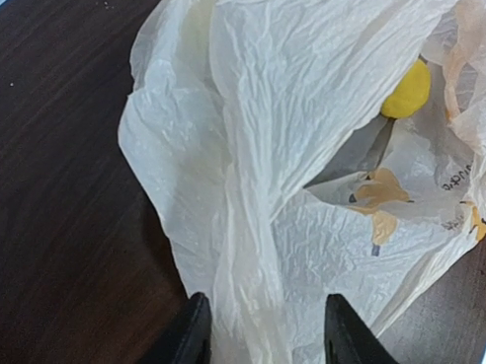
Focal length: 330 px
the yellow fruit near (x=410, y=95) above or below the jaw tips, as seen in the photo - above
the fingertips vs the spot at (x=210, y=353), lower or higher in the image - higher
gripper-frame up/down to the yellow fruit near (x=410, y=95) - 3 millimetres up
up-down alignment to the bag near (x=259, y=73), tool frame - 55 millimetres up
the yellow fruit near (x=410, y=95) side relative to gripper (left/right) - right
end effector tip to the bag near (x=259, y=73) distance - 89 millimetres
